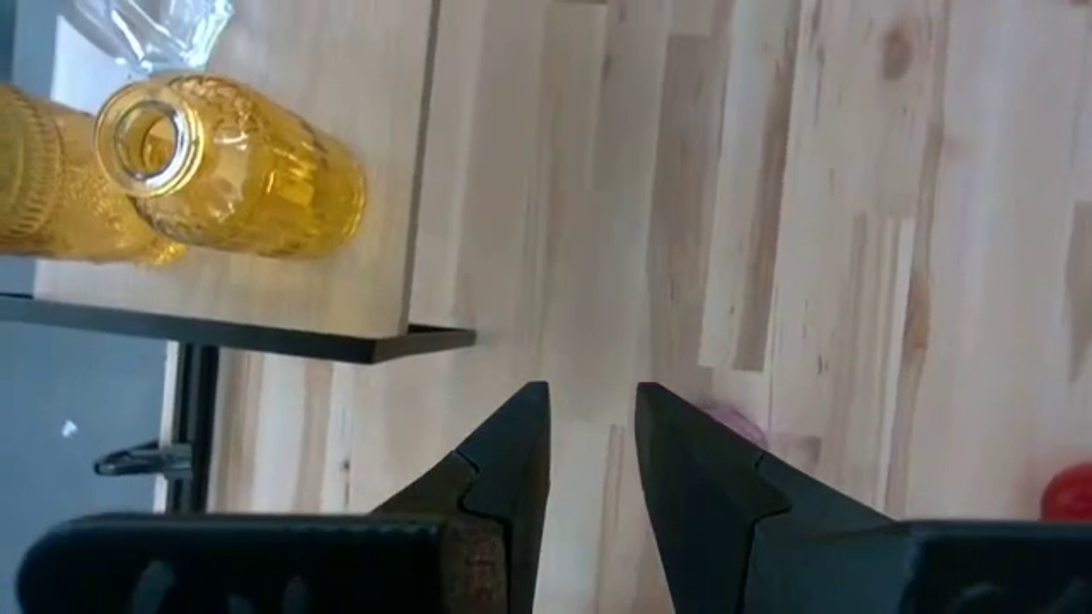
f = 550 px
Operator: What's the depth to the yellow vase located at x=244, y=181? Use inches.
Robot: 7.3 inches
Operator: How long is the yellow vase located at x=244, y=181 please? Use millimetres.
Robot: 99 millimetres
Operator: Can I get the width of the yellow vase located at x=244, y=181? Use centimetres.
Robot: 5.8 centimetres
